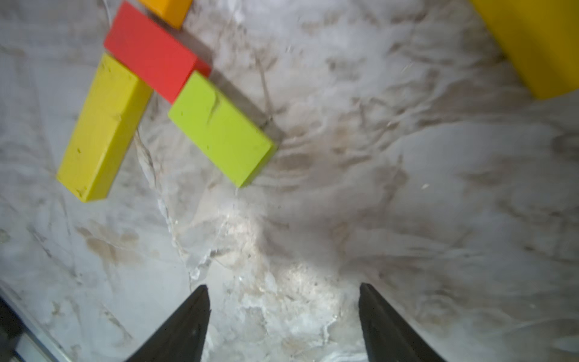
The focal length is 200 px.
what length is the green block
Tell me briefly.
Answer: It's 61 mm long.
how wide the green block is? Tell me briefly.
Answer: Just about 31 mm.
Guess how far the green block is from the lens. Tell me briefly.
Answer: About 113 mm.
